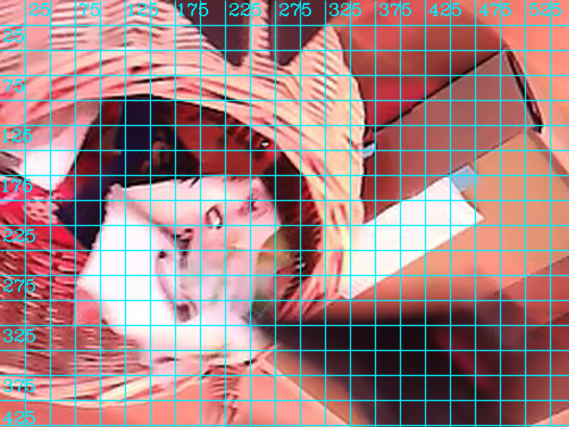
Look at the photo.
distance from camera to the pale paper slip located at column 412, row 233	54.7 cm
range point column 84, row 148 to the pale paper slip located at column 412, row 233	21.7 cm
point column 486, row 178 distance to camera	53.0 cm
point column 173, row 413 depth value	66.3 cm
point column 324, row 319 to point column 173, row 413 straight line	38.1 cm
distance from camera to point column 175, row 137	41.1 cm
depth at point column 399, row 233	54.6 cm
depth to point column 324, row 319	30.8 cm
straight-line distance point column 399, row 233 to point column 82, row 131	22.5 cm
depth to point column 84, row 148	40.1 cm
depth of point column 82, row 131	37.9 cm
